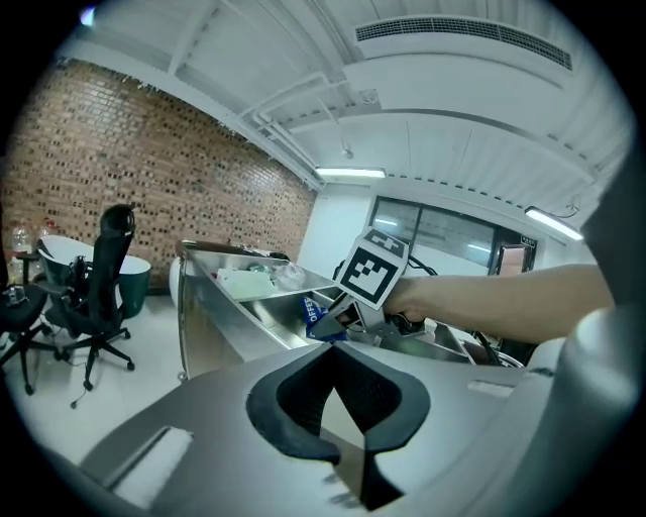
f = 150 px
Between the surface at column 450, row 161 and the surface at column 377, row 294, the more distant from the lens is the surface at column 450, row 161.
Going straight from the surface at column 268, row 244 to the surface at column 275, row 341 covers 2.81 meters.
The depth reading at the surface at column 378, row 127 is 1.51 meters.
